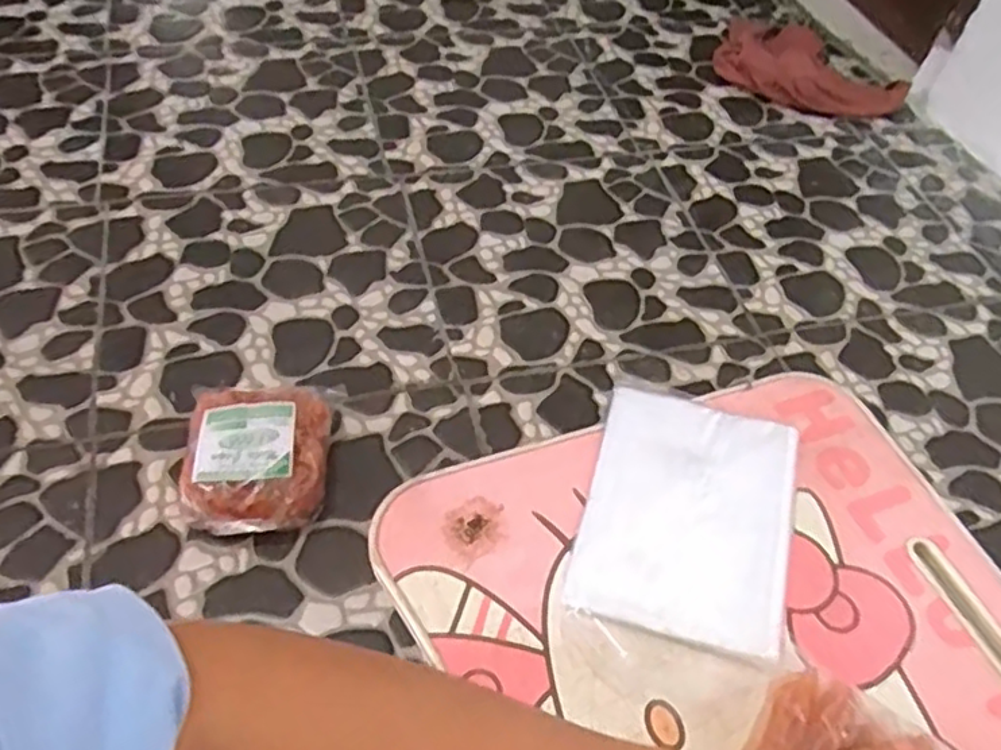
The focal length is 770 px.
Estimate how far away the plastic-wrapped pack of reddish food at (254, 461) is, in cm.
79.5
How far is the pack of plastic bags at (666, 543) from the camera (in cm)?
51.7
